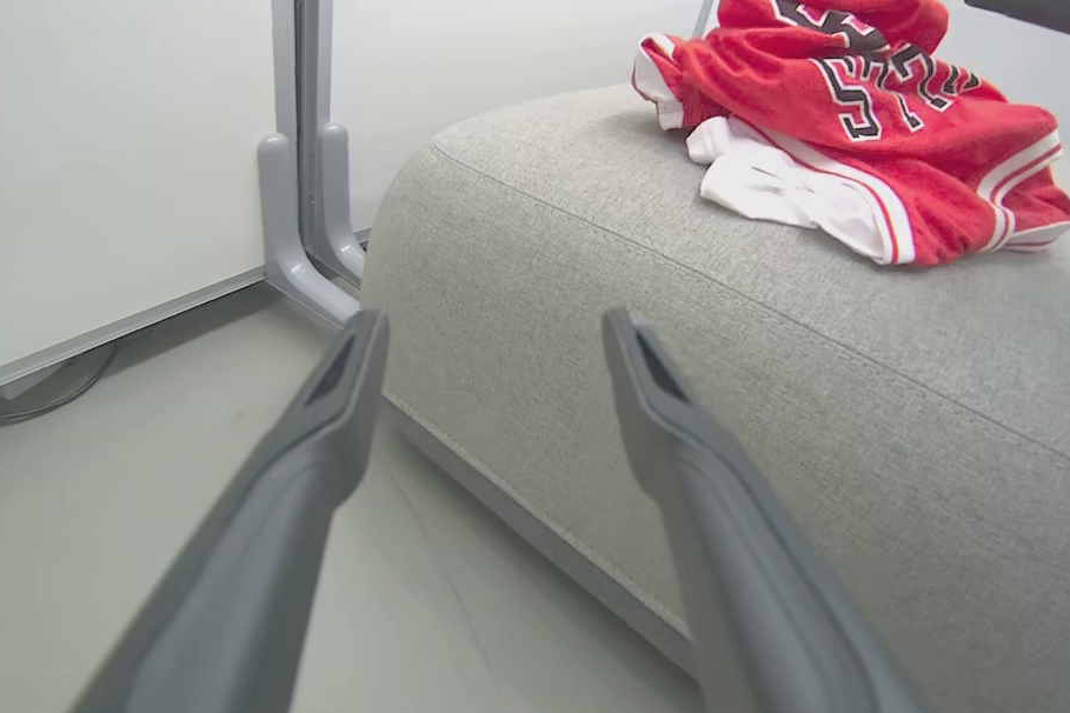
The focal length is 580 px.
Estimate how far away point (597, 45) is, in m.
1.064
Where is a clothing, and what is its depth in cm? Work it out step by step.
Pixel: (866, 113)
Edges: (643, 39), (1056, 183)
Apparent size = √((1056 - 643)² + (183 - 39)²) = 437 px
Physical size ≈ 27.5 cm
Depth = focal length · physical size / apparent size = 580 · 27.5 / 437 = 36.5 cm
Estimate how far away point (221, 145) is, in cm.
57.7
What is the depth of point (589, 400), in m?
0.346
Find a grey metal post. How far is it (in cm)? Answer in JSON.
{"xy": [303, 113], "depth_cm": 64.9}
